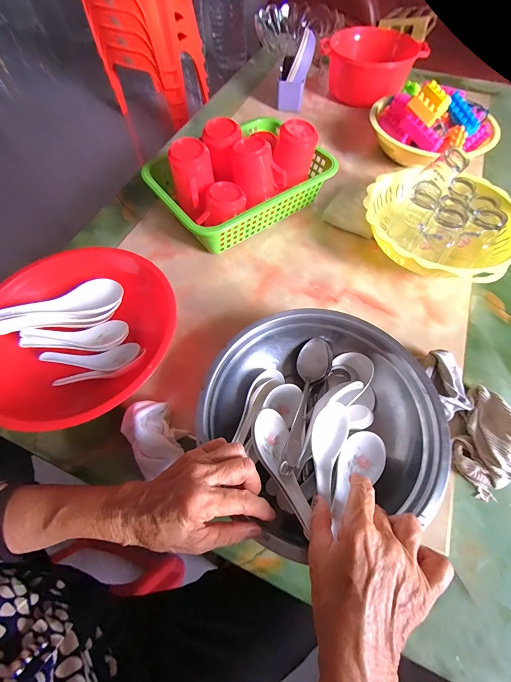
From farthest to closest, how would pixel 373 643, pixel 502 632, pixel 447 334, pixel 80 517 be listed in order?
pixel 447 334 → pixel 502 632 → pixel 80 517 → pixel 373 643

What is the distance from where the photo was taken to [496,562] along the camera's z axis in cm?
30.0

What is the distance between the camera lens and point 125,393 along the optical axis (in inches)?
12.21

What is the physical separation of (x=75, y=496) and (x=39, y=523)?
31 millimetres

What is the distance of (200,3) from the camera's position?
1.82m

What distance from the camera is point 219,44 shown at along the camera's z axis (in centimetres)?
199.3

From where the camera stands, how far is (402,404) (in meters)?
0.34

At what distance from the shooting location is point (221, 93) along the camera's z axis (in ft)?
2.64

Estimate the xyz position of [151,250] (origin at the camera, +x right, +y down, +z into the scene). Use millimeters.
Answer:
(-187, -162, 511)

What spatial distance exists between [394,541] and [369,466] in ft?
0.37

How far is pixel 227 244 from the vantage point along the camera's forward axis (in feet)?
1.61

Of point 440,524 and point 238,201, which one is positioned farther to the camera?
point 238,201

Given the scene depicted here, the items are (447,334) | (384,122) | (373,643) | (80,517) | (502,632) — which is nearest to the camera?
(373,643)

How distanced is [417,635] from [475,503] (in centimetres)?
14.7

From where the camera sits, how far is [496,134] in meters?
0.57

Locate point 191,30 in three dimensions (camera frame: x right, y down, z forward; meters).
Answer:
(-0.323, -1.570, 1.438)

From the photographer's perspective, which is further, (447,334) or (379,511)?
(447,334)

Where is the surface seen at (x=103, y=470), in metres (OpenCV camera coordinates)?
(-0.190, 0.161, 0.355)

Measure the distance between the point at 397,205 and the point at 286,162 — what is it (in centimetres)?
22.3

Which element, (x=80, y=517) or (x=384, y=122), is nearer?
(x=80, y=517)

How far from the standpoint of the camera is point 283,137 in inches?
18.28

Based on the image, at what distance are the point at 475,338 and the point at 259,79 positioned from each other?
93.2 cm

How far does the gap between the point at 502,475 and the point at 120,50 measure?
7.658ft
